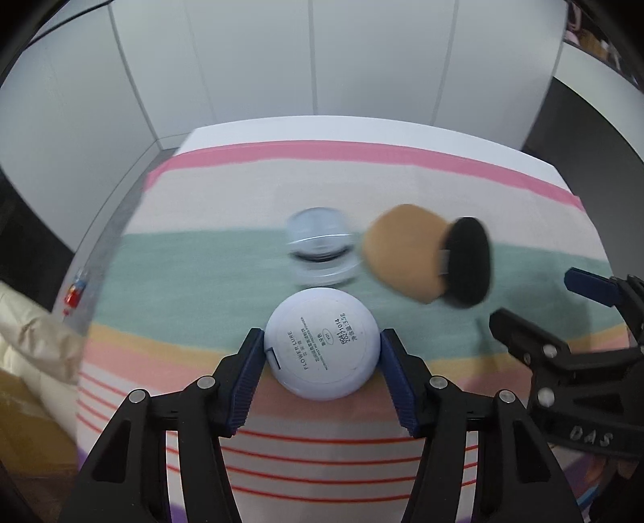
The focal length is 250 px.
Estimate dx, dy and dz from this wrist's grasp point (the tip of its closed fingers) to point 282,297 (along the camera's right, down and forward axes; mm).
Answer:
(-22, -20, 11)

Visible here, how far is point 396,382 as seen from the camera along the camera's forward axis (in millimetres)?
86

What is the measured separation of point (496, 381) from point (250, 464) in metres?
0.149

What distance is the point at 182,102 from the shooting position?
0.812m

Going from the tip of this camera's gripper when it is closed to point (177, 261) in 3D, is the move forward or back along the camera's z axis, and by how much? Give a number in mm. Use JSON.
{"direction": "forward", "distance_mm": 25}

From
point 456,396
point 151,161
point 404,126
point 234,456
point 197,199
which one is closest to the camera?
point 456,396

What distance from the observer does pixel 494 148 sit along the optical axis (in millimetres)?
227

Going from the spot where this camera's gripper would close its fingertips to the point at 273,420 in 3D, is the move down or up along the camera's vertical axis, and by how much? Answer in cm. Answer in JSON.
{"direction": "down", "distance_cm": 4.2}

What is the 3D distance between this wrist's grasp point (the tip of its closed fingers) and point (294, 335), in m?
0.022

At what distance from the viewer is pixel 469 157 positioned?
0.693ft

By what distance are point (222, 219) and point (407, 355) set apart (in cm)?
15.4

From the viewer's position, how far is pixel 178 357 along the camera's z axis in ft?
0.407

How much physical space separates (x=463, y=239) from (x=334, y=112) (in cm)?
94.2

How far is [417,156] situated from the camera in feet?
0.678

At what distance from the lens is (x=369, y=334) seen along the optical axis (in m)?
0.113

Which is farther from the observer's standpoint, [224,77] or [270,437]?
[224,77]

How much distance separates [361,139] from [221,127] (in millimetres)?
173

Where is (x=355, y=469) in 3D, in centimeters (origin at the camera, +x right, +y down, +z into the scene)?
(1.8, 10.1, 9.5)

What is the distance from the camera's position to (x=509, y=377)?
0.363 feet

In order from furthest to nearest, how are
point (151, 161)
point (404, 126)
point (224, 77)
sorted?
point (151, 161), point (224, 77), point (404, 126)

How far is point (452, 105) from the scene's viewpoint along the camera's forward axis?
0.675 m

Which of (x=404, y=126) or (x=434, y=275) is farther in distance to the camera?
(x=404, y=126)

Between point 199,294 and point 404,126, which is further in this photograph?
point 404,126

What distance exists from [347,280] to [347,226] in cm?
3.3

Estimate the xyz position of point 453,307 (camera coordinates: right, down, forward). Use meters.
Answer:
(0.083, 0.022, 0.136)

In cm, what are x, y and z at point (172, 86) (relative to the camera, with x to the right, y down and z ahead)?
(-66.5, -83.8, 72.7)

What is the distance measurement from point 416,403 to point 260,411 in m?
0.083
